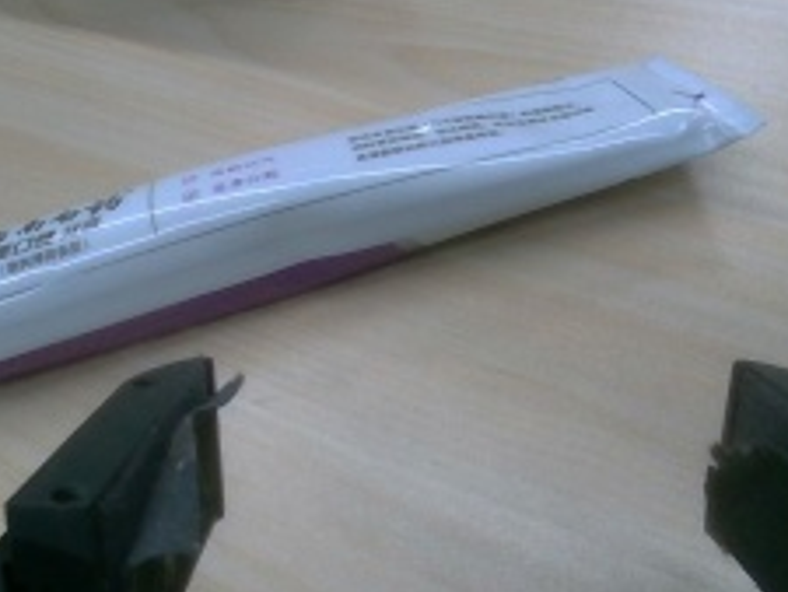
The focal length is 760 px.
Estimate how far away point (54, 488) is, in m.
0.069
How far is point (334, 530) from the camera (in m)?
0.142
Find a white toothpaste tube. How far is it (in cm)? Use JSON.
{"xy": [267, 222], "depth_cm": 15.3}
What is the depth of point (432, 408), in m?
0.152
